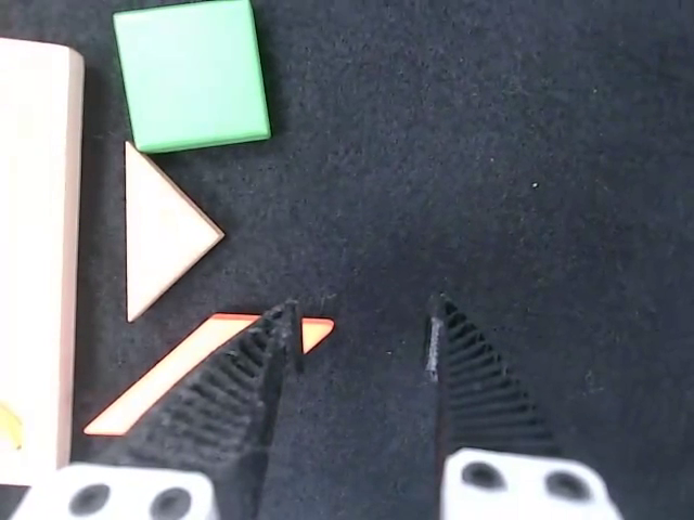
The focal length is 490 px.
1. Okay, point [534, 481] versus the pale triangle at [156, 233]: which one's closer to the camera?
Point [534, 481]
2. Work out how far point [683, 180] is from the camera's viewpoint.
6.0 in
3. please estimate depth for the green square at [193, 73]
5.2 in
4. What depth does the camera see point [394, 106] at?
5.7 in
